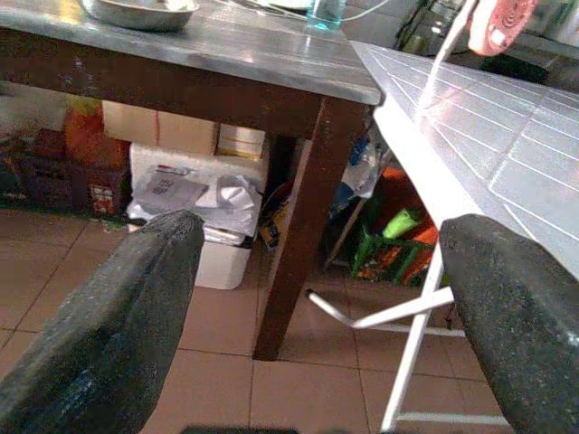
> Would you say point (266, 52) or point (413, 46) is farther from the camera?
point (413, 46)
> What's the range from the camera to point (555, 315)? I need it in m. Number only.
0.060
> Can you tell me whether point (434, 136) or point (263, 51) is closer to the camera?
point (434, 136)
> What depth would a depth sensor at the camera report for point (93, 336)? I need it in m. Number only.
0.056
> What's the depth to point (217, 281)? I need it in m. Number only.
1.028
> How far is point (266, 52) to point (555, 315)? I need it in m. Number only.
0.499
